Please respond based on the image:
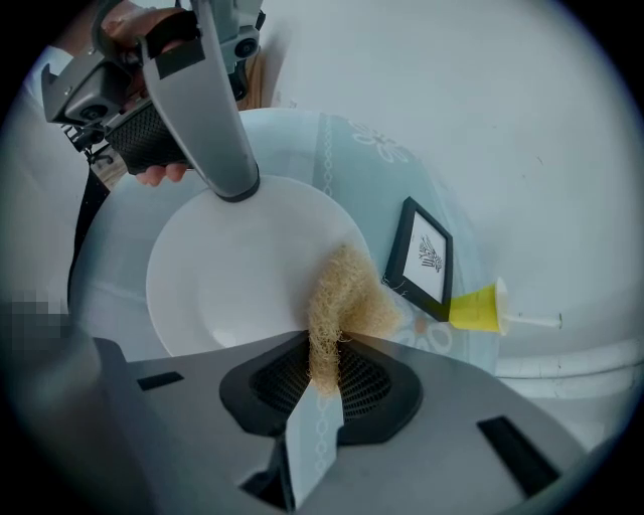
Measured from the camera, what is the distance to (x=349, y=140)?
24.2cm

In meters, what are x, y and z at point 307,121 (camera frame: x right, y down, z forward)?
(-0.029, -0.256, 0.228)

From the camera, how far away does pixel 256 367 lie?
2.13 inches

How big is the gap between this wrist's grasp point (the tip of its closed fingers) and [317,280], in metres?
0.037

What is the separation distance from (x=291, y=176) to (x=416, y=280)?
19.5 centimetres

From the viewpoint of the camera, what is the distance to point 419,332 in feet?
0.506

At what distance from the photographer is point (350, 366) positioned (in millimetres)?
78

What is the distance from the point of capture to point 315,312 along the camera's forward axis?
3.95 inches

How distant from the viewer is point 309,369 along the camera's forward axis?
94 millimetres

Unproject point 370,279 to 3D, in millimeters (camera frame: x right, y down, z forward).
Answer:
(36, 16, 110)

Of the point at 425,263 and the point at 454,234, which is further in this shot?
the point at 454,234

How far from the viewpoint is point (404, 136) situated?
344 mm

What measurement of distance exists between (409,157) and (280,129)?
11.86 inches

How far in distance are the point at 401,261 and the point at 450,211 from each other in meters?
0.259

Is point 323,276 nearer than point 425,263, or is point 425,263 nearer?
point 323,276

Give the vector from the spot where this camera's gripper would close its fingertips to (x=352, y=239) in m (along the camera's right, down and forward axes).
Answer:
(0.030, -0.067, 0.009)

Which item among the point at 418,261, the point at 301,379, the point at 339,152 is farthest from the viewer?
the point at 339,152

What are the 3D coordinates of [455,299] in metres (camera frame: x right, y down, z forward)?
(0.194, 0.061, 0.177)

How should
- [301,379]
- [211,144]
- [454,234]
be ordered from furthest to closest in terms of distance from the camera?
[454,234] → [301,379] → [211,144]

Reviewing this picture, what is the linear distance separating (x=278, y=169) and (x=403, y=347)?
0.686 feet

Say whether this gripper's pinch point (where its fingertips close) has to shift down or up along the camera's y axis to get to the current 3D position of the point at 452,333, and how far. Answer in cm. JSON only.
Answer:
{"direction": "down", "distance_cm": 6.0}

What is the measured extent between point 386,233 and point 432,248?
8.0 centimetres

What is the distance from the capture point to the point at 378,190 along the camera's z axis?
212 mm

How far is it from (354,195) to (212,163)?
17.3cm

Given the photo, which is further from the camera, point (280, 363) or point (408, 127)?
point (408, 127)

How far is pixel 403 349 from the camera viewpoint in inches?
2.71

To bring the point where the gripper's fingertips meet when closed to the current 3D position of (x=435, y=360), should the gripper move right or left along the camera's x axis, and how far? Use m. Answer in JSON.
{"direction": "right", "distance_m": 0.059}
